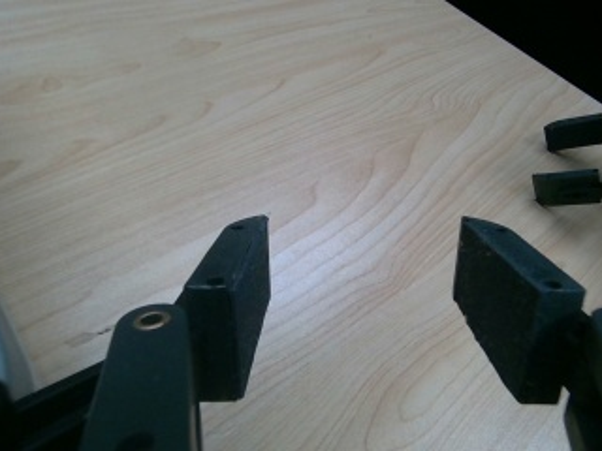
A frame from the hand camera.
- front-most of point (281, 435), point (286, 333): point (281, 435)
- distance from point (96, 207) to point (230, 316) (cm): 17.3
- measured depth of point (230, 316) (cm): 7.4
- distance camera to point (217, 352) (cm): 7.6
